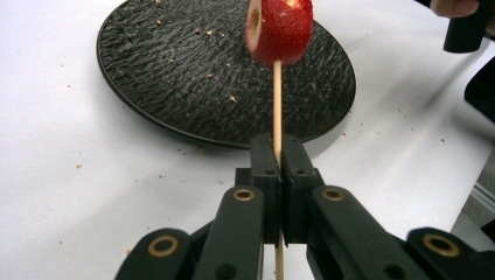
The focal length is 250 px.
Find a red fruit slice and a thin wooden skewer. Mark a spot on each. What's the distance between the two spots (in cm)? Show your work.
Red fruit slice: pixel (279, 23), depth ≈ 9.2 cm
Thin wooden skewer: pixel (277, 64), depth ≈ 9.9 cm
Offset in the image plane ≈ 1.3 cm
Depth offset = 9.9 - 9.2 = 0.7 cm
Distance = sqrt(offset in the image plane^2 + depth offset^2) = sqrt(1.3^2 + 0.7^2) = 1.5 cm
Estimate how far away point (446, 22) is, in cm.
39.2
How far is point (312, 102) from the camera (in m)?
0.199
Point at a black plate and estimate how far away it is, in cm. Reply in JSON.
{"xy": [175, 71], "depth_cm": 19.4}
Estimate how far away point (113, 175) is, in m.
0.148
